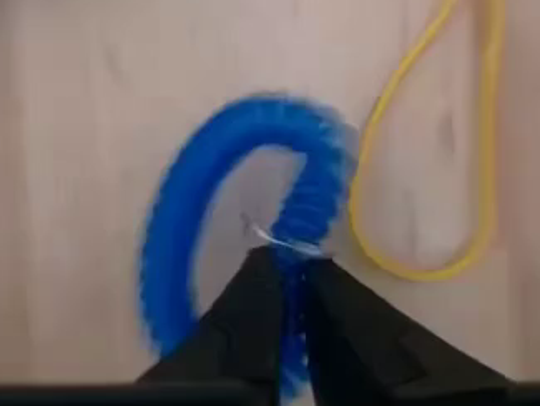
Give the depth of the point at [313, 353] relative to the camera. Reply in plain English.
Maybe 90 mm.
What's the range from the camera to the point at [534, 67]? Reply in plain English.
The camera is 129 mm from the point at [534, 67].
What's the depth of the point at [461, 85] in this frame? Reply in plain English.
130 mm.
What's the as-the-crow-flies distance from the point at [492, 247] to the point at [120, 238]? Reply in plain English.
Best guess: 89 mm.
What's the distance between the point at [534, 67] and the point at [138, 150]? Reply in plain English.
approx 97 mm
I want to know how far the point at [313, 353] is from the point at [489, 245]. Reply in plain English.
Around 60 mm, point to point.
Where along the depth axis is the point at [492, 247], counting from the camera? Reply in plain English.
About 129 mm from the camera.
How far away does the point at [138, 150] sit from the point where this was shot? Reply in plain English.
133 mm.
